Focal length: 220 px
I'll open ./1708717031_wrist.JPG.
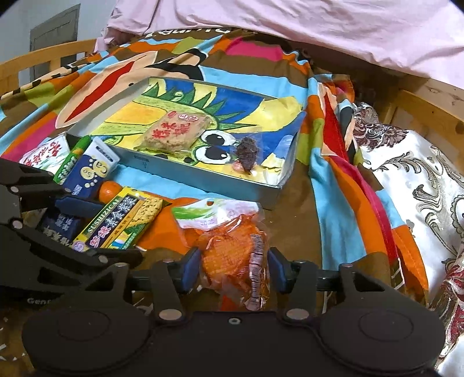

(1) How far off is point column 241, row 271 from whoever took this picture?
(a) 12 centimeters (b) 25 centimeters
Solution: a
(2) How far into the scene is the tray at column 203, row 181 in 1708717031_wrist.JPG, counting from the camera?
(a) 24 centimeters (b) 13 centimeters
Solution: a
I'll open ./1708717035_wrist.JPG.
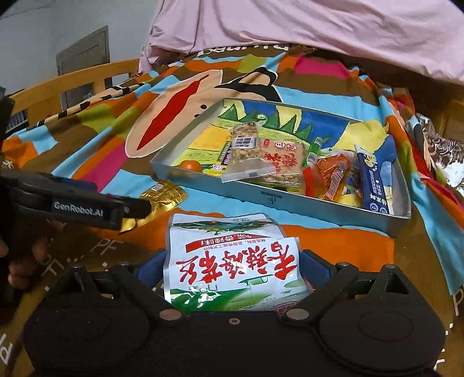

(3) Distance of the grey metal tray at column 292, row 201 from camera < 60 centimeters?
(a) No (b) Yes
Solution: b
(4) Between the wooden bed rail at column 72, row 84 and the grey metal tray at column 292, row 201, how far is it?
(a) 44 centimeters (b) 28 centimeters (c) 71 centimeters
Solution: c
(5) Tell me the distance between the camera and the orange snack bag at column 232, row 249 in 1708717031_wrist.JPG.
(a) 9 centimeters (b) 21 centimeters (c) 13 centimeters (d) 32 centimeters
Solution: c
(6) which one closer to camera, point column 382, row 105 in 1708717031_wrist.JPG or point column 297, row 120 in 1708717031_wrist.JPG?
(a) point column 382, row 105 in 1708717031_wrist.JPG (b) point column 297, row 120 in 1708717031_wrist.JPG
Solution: b
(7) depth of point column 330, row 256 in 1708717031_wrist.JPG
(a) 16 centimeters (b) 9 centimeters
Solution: a
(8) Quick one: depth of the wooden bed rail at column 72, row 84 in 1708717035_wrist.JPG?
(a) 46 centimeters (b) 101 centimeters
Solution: a
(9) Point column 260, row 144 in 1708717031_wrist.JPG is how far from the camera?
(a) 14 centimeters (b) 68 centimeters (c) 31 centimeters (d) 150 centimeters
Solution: c
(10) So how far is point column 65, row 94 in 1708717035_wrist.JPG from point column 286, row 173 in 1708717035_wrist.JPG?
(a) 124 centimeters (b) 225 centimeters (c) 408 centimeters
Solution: b
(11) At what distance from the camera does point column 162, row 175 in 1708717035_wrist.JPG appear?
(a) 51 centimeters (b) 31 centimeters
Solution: b
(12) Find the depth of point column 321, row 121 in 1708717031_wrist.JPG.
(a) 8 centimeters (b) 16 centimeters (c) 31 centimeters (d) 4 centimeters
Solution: c
